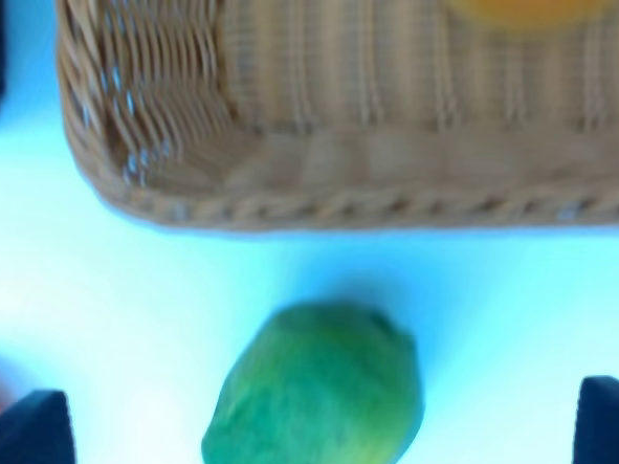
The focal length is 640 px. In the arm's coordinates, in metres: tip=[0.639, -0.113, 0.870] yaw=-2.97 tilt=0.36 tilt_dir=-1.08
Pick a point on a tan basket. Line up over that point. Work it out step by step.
Tan basket: pixel (334, 200)
Going straight down, the gripper lands at: (337, 323)
Error right in the picture ≈ 0.001 m
Error up in the picture ≈ 0.041 m
Picture right, in the arm's axes = (cos(yaw), sin(yaw)) = (cos(-2.97), sin(-2.97)) = (-0.985, -0.171)
Picture up, in the arm's axes = (-sin(yaw), cos(yaw)) = (0.171, -0.985)
Move = error right × picture right + error up × picture up = 0.001 × (-0.985, -0.171) + 0.041 × (0.171, -0.985) = (0.006, -0.041) m
Goal = tip + move = (0.639, -0.113) + (0.006, -0.041) = (0.645, -0.154) m
Length of the move = √(0.006² + (-0.041)²) = 0.041 m
Lined up before moving (within 0.02 m)? 0.041 ≥ 0.02, so no
